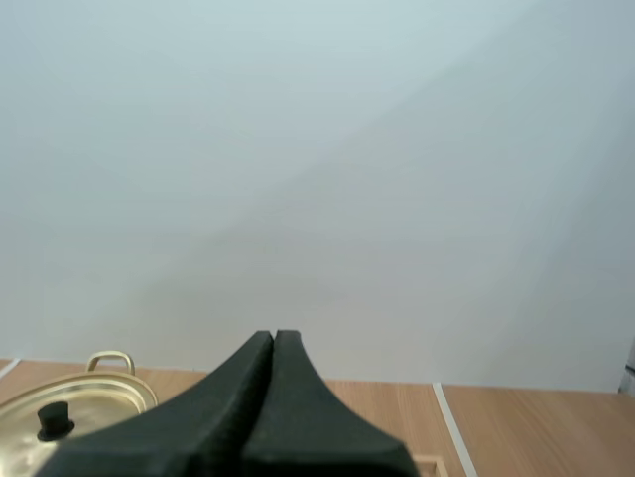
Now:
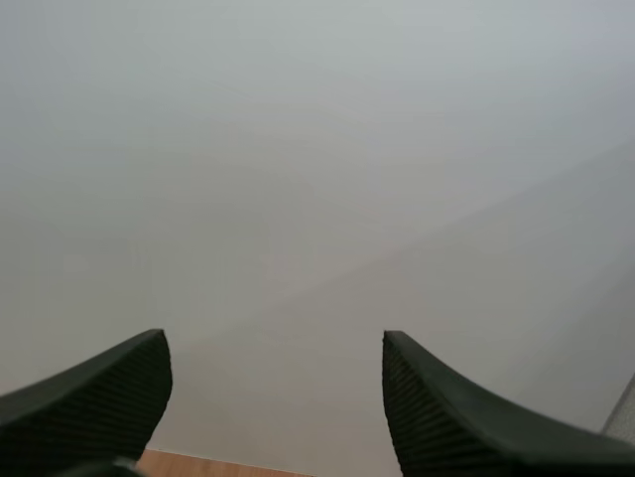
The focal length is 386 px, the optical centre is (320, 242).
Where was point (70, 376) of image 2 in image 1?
on the gripper
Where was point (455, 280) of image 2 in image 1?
[471, 122]
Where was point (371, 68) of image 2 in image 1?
out of view
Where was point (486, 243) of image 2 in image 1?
[495, 77]
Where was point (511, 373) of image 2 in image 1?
[542, 226]
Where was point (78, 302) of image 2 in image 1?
[105, 199]
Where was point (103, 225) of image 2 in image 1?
[127, 106]
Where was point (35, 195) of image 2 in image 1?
[62, 82]
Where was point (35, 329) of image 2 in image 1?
[63, 238]
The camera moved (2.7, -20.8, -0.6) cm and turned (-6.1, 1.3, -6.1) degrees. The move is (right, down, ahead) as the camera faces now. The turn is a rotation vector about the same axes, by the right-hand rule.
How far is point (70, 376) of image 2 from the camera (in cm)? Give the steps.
In image 1: it moves with the camera, so can't triangulate
Depth: about 8.1 cm
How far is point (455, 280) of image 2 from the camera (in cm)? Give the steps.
In image 1: (471, 122)
Lens distortion: small
Without the rotation = (471, 122) rotated by (6.1, -1.3, 6.1) degrees = (481, 94)
Disparity in y = 94 - 280 = -186 px
Pixels from centre = 94 - 242 = -148 px
Depth = (focal length * move down - pixels from centre * move ahead) / disparity = (386 * (-20.8) - (-148) * (-0.6)) / (-186) = (-8028.8 - 88.8) / (-186) = -8117.6 / (-186) = 43.6 cm
